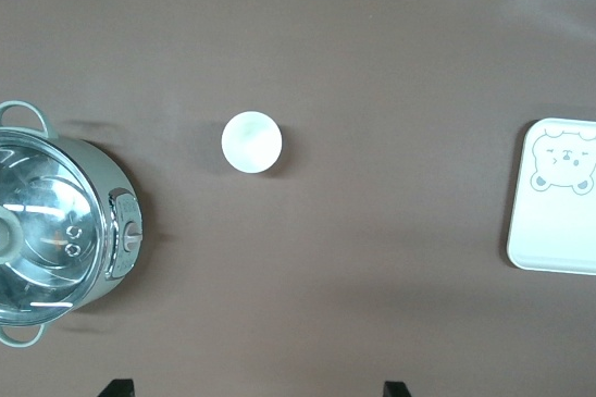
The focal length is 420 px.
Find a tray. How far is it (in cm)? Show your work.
Pixel: (575, 224)
Edges: (566, 272), (579, 121)
Size in the image = √((579 − 566)² + (272 − 121)²) = 152 px
True size ≈ 22.1 cm
Depth = focal length × true size ÷ size in the image = 420 × 22.1 ÷ 152 = 61.1 cm
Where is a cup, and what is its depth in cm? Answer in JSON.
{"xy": [251, 143], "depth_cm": 55.8}
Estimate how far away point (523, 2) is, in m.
0.584
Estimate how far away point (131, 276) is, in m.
0.652
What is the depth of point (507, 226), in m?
0.630
